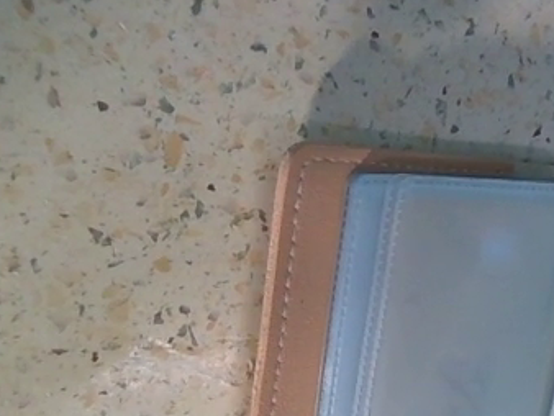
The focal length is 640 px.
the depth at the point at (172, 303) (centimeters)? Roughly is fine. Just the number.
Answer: 12
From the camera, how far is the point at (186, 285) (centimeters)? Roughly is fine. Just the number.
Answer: 12
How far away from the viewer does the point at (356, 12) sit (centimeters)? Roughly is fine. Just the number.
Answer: 12
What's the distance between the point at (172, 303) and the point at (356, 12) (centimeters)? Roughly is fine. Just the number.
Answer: 6
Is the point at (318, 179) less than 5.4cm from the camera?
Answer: no
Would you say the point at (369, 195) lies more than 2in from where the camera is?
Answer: yes
